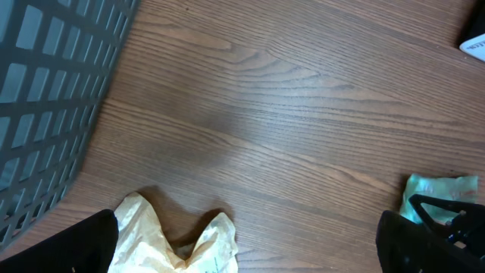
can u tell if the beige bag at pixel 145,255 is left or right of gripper Left
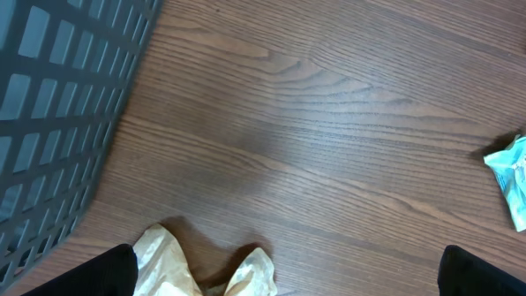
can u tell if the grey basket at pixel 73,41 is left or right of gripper Left
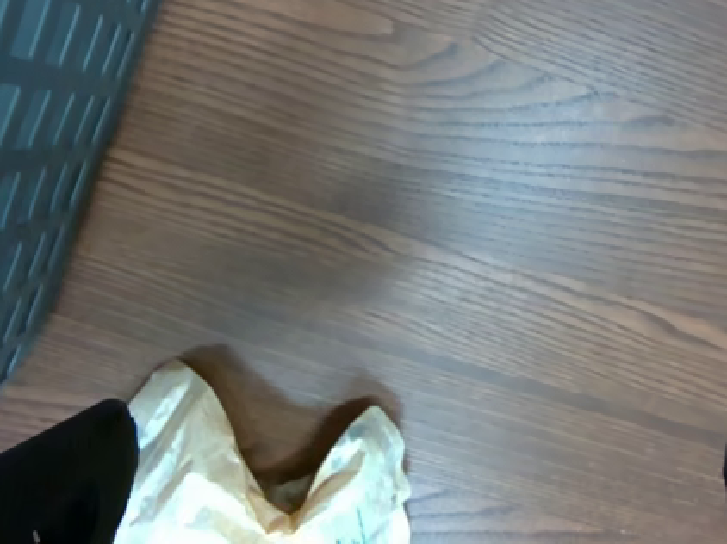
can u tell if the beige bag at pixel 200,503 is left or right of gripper Left
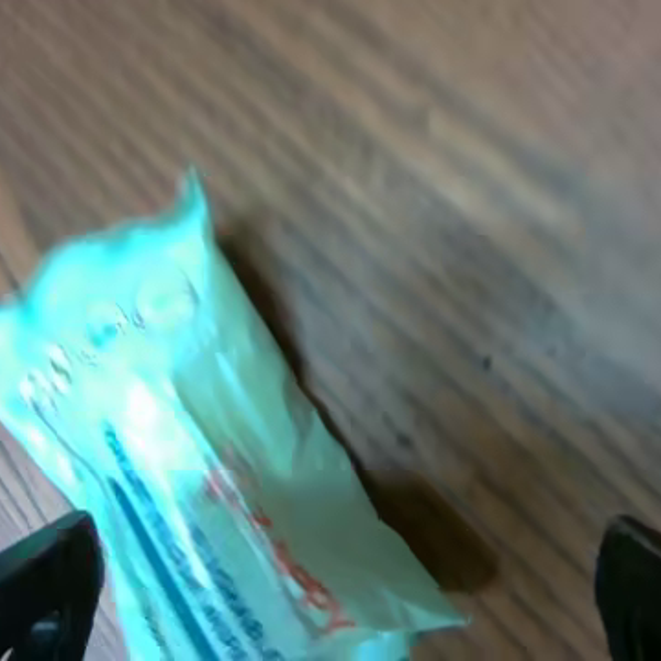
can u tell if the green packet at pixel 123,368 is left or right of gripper Left
